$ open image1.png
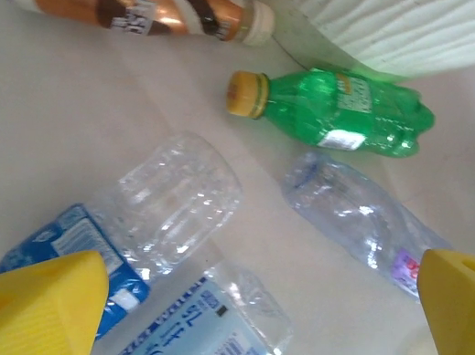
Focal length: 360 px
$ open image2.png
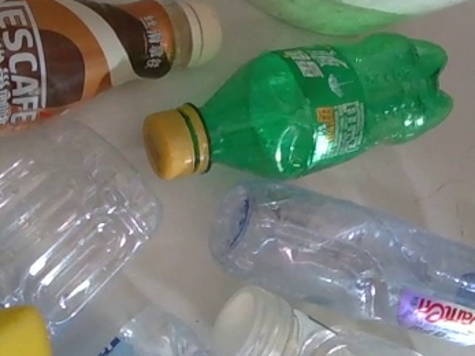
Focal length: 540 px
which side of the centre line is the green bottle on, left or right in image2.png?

Right.

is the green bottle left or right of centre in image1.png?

Right.

